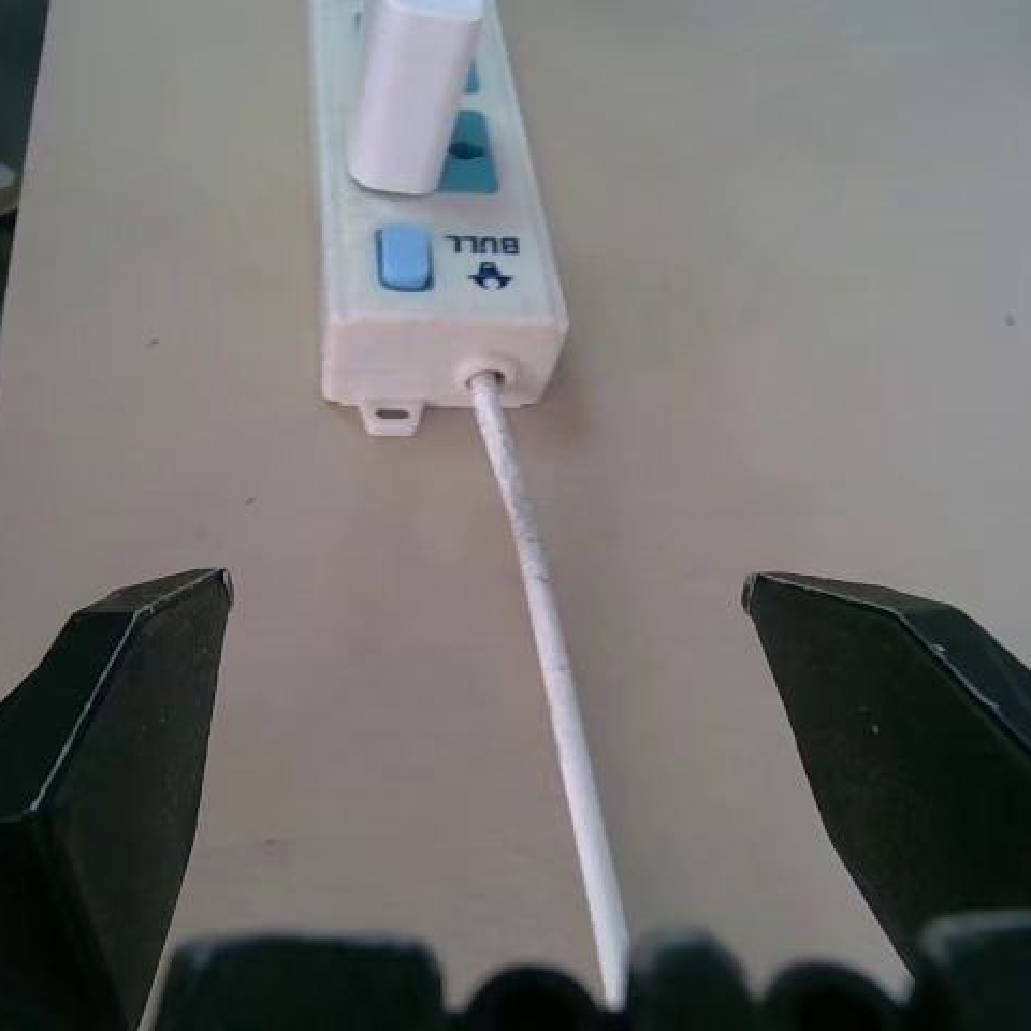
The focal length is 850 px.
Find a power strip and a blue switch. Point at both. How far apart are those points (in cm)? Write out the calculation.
Power strip: pixel (441, 280), depth ≈ 20.2 cm
Blue switch: pixel (402, 241), depth ≈ 20.2 cm
Difference across the image ≈ 1.3 cm
Depth difference = 20.2 − 20.2 = 0.0 cm
Distance = √(difference across the image² + depth difference²) = √(1.3² + 0.0²) = 1.3 cm
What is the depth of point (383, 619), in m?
0.208
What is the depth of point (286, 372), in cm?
24.3
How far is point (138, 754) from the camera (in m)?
0.072
